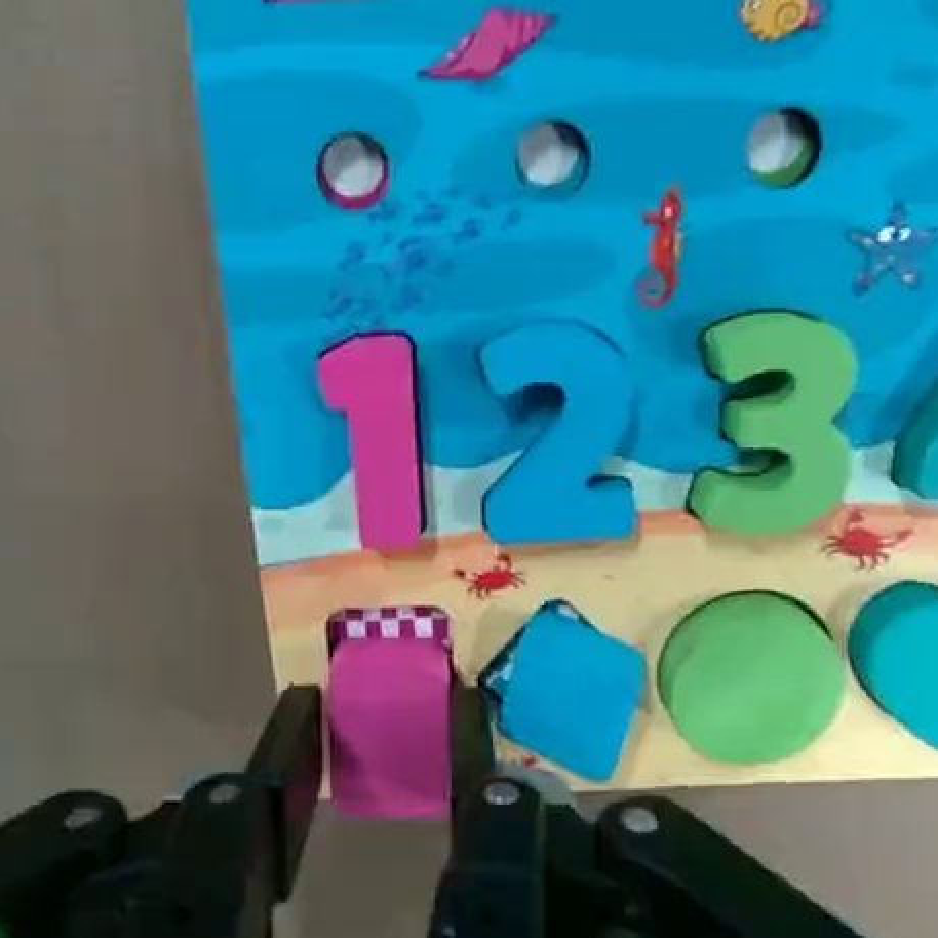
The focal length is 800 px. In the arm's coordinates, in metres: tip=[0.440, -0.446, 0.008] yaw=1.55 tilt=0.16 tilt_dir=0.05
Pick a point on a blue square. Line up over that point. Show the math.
Blue square: pixel (573, 688)
Where the gripper would land: (386, 729)
Error right in the image ≈ 0.036 m
Error up in the image ≈ 0.008 m
Image right, in the arm's axes = (cos(yaw), sin(yaw)) = (cos(1.55), sin(1.55)) = (0.021, 1.000)
Image up, in the arm's axes = (-sin(yaw), cos(yaw)) = (-1.000, 0.021)
Move = error right × image right + error up × image up = 0.036 × (0.021, 1.000) + 0.008 × (-1.000, 0.021) = (-0.007, 0.036) m
New position = tip + move = (0.440, -0.446) + (-0.007, 0.036) = (0.433, -0.410) m
Length of the move = √((-0.007)² + 0.036²) = 0.037 m
Lined up already (within 0.02 m)? 0.037 ≥ 0.02, so no
